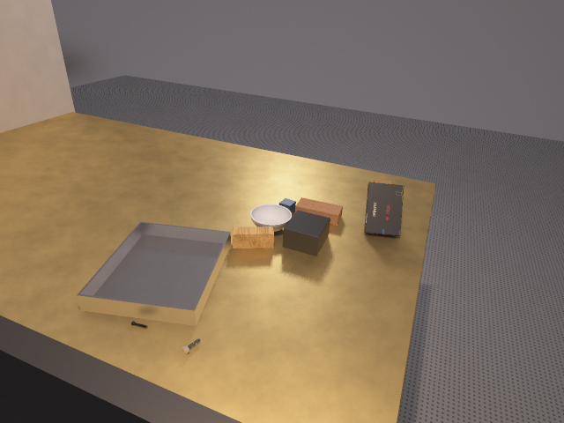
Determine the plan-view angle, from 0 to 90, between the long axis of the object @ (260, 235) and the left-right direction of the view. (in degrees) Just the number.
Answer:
6
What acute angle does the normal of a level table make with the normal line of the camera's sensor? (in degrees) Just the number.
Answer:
60
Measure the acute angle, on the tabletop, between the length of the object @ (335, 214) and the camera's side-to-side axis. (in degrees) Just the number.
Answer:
20
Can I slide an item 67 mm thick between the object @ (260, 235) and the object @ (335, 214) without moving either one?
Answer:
Yes.
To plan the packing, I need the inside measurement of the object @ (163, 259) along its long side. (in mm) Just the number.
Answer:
226
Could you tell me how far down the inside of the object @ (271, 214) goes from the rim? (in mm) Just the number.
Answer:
29
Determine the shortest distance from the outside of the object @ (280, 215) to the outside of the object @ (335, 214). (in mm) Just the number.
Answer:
35
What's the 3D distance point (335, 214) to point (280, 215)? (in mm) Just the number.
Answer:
127
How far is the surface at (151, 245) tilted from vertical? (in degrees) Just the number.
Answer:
90
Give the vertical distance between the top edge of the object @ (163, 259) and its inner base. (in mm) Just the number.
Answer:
29
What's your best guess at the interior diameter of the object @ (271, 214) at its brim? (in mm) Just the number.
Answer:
87
